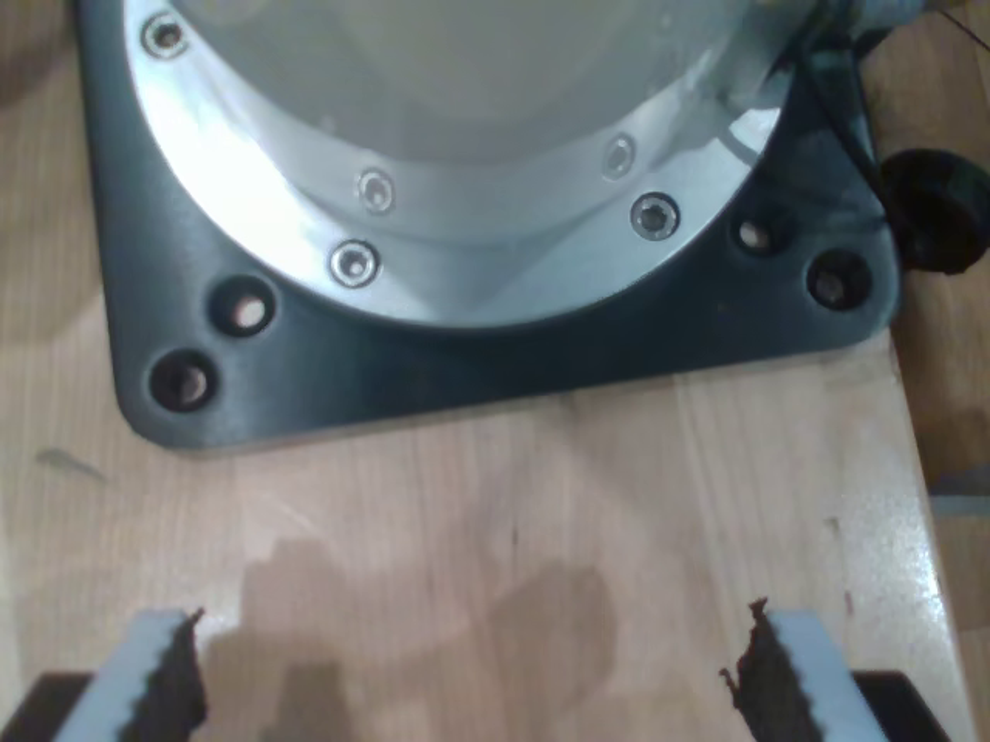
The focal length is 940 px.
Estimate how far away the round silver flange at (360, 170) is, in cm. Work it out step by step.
Real size ≈ 9.9 cm
Endpoints: (160, 147), (719, 213)
Size in pixels = sqrt((719 - 160)^2 + (213 - 147)^2) = 563 px
Distance = focal length * real size / size in pixels = 940 * 9.9 / 563 = 16.5 cm
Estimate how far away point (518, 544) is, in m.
0.176
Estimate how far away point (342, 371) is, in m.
0.174
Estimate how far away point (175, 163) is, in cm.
16.7
